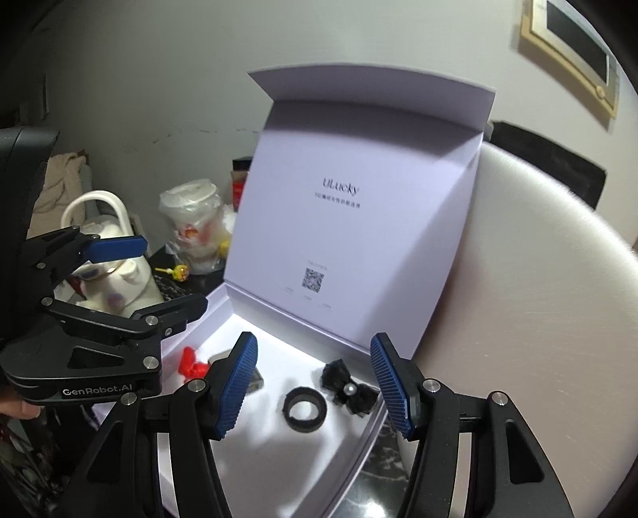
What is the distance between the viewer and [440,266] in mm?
181

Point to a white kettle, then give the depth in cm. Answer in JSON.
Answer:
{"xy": [116, 274], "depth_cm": 20.4}

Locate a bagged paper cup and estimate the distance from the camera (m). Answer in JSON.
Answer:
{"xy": [195, 223], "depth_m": 0.321}

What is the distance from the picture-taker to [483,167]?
14.7 centimetres

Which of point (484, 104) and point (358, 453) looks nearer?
point (484, 104)

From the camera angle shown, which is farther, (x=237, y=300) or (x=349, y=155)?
(x=237, y=300)

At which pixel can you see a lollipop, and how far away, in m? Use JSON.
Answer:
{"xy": [177, 272], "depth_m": 0.349}

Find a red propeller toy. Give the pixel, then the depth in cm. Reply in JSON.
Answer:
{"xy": [191, 364], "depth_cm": 21.8}

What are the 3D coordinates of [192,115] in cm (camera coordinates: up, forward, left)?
(35.7, 42.7, 27.8)

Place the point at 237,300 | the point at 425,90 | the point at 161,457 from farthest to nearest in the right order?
the point at 237,300
the point at 161,457
the point at 425,90

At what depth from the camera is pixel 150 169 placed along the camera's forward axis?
57.1cm

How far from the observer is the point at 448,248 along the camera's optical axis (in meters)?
0.177

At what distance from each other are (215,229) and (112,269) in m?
0.176

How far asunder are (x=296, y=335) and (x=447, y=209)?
196 mm

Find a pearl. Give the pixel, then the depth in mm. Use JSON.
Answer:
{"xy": [350, 388], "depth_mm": 207}

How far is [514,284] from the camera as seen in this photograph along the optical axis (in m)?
0.098

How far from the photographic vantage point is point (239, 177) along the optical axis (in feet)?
1.383

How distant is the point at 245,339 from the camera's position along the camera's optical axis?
0.109 meters

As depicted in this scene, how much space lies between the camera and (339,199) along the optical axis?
8.37 inches

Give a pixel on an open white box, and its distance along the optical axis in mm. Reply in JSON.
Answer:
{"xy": [223, 314], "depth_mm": 297}

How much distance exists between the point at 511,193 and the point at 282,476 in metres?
0.281

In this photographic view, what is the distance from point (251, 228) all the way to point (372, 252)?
0.434 ft

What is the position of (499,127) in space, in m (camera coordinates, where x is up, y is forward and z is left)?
(0.149, 0.166, -0.191)
